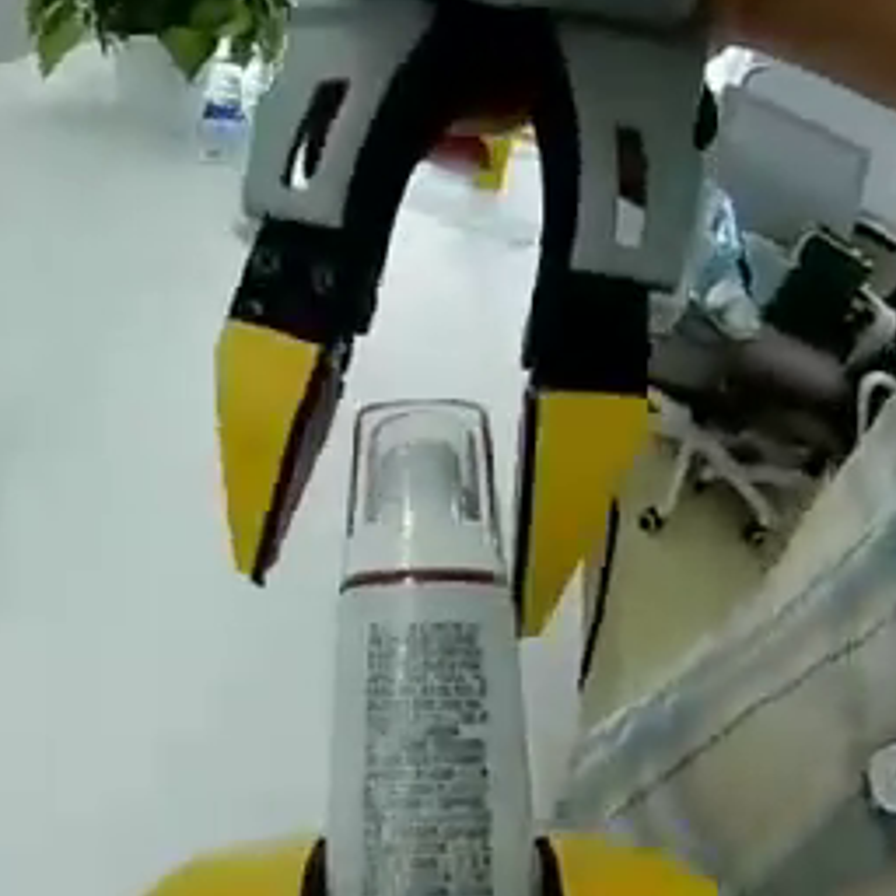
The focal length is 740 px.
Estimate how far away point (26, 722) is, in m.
0.25
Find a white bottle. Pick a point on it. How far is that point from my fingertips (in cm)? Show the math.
Where the fingertips would meet: pixel (399, 786), depth: about 12.4 cm
White bottle: pixel (432, 838), depth: about 9.0 cm
Ahead = object depth - fingertip depth = 9.0 - 12.4 = -3.4 cm
Right of the fingertips: about 0.5 cm
Down from the fingertips: about -0.6 cm
Distance = sqrt(ahead^2 + right^2 + down^2) = sqrt((-3.4)^2 + 0.5^2 + (-0.6)^2) = 3.5 cm
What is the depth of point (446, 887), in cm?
8.6
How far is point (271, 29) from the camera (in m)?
0.87
